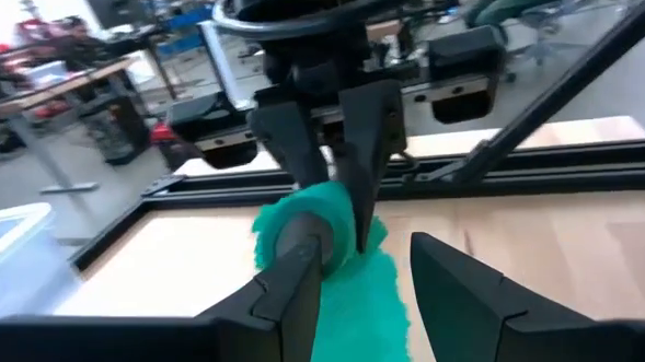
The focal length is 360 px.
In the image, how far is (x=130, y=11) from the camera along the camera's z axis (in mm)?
3626

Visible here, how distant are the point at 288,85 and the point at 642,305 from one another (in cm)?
29.9

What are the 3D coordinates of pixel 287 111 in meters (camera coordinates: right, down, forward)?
(-0.017, -0.034, 0.176)

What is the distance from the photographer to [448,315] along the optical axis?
0.078 metres

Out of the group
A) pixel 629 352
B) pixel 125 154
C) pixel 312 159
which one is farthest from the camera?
pixel 125 154

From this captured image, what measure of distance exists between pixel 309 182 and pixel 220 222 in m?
0.375

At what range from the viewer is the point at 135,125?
11.411 feet

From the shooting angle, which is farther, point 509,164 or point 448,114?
point 509,164

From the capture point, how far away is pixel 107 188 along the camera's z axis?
9.720 ft

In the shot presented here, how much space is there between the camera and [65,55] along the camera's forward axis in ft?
10.985

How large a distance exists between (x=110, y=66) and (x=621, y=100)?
157.14 inches

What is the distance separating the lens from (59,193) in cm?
312.2

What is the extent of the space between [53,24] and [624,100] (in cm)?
456.8

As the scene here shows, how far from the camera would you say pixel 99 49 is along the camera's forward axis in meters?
3.466

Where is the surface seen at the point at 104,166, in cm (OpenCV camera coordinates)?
(-208.0, -13.5, 344.8)

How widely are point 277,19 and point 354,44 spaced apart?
0.039m

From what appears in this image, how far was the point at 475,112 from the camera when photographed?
0.198m

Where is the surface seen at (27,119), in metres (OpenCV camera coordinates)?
(-2.483, -0.517, 3.066)

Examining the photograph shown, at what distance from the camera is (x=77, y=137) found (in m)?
3.543

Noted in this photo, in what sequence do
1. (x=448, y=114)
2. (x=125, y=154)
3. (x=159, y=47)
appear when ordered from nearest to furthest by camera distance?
(x=448, y=114) < (x=125, y=154) < (x=159, y=47)

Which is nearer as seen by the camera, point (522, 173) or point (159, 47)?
point (522, 173)

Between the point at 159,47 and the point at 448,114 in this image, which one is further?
the point at 159,47

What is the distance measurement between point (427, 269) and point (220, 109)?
151 millimetres
